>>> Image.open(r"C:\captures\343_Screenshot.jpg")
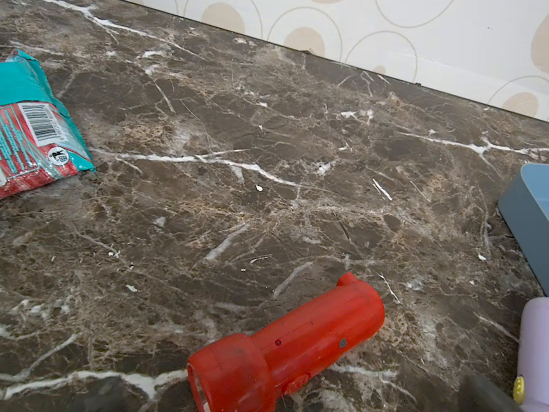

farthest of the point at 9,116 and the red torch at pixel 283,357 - the point at 9,116
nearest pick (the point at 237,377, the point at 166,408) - the point at 237,377
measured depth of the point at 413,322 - 245 millimetres
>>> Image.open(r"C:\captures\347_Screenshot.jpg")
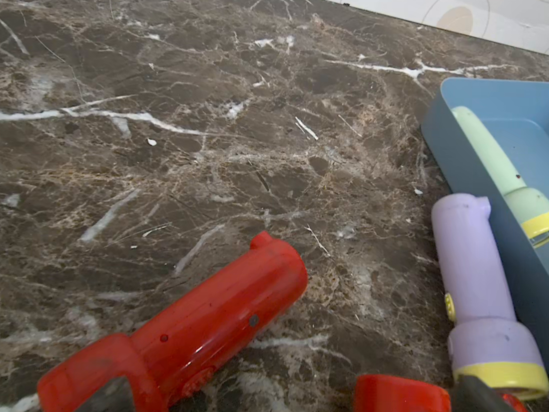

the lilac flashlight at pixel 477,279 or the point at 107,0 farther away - the point at 107,0
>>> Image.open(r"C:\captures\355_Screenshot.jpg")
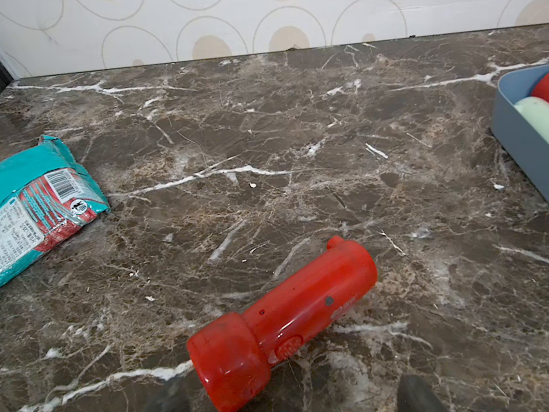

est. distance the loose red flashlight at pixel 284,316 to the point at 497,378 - 128 millimetres
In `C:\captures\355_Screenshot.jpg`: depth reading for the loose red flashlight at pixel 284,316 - 193 millimetres
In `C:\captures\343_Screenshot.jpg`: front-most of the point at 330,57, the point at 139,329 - the point at 139,329
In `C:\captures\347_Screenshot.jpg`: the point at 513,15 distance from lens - 457 millimetres
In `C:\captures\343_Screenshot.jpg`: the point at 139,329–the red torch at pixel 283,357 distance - 92 millimetres
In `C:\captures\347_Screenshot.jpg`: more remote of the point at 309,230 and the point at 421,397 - the point at 309,230
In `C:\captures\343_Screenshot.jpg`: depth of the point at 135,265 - 231 millimetres
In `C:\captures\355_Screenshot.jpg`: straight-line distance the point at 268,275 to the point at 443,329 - 122 millimetres
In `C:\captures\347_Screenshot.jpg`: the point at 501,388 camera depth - 169 millimetres
